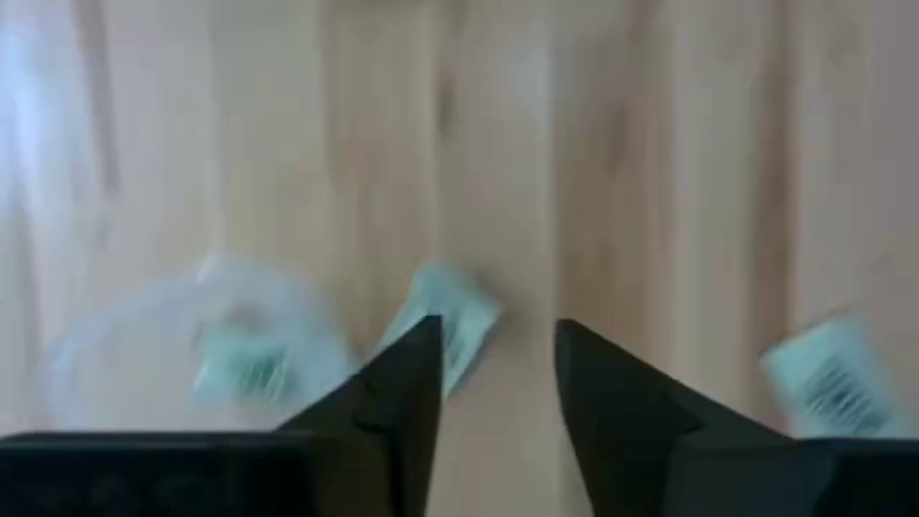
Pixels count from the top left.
- How far must the end effector travel sideways and vertically to aim directly at the pale green packet at pixel (824, 371)?
- 13.5 centimeters to the right, then 4.9 centimeters down
- Is the pale green packet at pixel (824, 371) beyond where the jaws end up after a 2.8 centimeters advance along their pointing direction?
- yep
